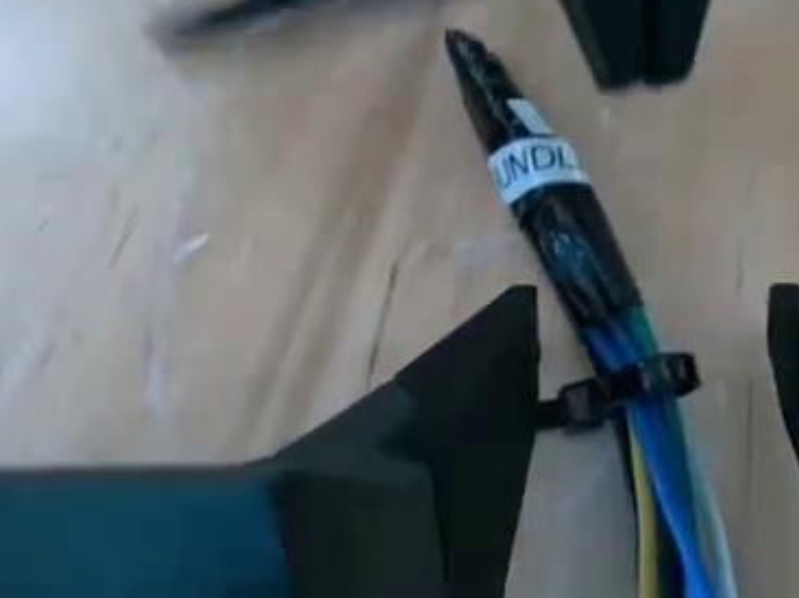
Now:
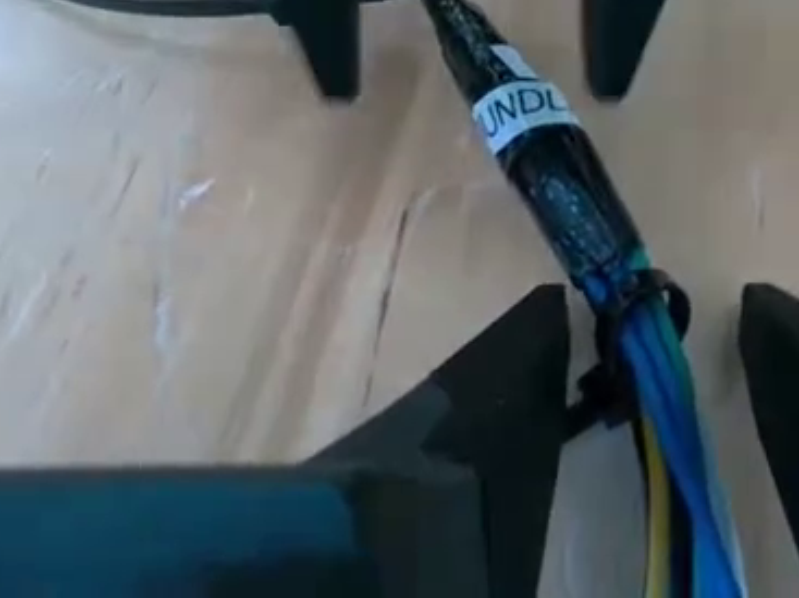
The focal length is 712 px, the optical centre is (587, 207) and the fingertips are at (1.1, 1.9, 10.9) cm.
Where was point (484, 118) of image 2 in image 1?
[499, 170]
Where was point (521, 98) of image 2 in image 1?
[533, 155]
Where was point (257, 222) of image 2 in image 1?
[253, 276]
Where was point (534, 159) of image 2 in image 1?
[544, 214]
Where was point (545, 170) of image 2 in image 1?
[554, 226]
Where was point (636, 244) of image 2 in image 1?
[635, 302]
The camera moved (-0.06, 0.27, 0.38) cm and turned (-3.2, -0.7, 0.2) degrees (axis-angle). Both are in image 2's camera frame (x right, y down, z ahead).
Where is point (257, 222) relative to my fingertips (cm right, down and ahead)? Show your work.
In image 1: (253, 276)
Lens distortion: small
Without the rotation = (253, 276) rotated by (3.2, 0.7, -0.2) degrees = (265, 237)
Disparity in y = 237 − 222 = 15 px
Pixels from centre = 237 − 207 = 30 px
Depth = (focal length × move down − pixels from centre × move ahead) ÷ disparity = (712 × 0.27 − 30 × 0.38) ÷ 15 = (192.24 − 11.4) ÷ 15 = 180.84 ÷ 15 = 12.1 cm
Right of the camera = (x − centre x) × depth ÷ focal length = (257 − 587) × 12.1 ÷ 712 = -5.6 cm
Down from the camera = (y − centre y) × depth ÷ focal length = (222 − 207) × 12.1 ÷ 712 = 0.3 cm
Offset = (right, down, depth) − fingertips = (-5.6, 0.3, 12.1) − (1.1, 1.9, 10.9) = (-6.7, -1.6, 1.2) cm
Is that point where the fingertips would close? no
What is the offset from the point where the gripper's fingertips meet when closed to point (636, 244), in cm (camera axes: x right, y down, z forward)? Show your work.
In image 1: (635, 302)
Lens distortion: small
Without the rotation = (635, 302) rotated by (3.2, 0.7, -0.2) degrees = (644, 262)
Disparity in y = 262 − 244 = 18 px
Pixels from centre = 262 − 207 = 55 px
Depth = (focal length × move down − pixels from centre × move ahead) ÷ disparity = (712 × 0.27 − 55 × 0.38) ÷ 18 = (192.24 − 20.9) ÷ 18 = 171.34 ÷ 18 = 9.5 cm
Right of the camera = (x − centre x) × depth ÷ focal length = (636 − 587) × 9.5 ÷ 712 = 0.7 cm
Down from the camera = (y − centre y) × depth ÷ focal length = (244 − 207) × 9.5 ÷ 712 = 0.5 cm
Offset = (right, down, depth) − fingertips = (0.7, 0.5, 9.5) − (1.1, 1.9, 10.9) = (-0.4, -1.4, -1.4) cm
Is that point where the fingertips would close? maybe
